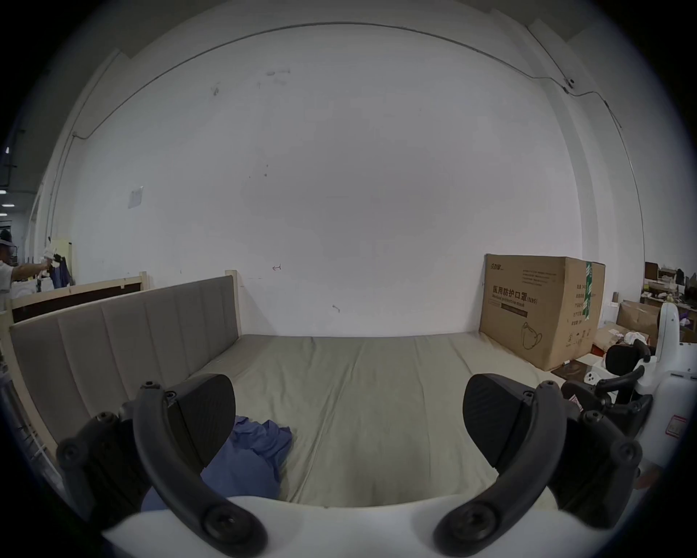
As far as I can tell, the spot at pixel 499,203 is 1060 millimeters from the camera.
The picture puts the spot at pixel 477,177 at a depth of 1040 millimeters.
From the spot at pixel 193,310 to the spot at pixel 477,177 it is 1676 millimeters.
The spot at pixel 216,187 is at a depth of 1035 millimeters.
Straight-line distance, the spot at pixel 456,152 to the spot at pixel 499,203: 433 millimeters.
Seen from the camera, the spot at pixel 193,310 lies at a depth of 680 millimeters.
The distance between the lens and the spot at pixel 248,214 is 1061 millimeters.
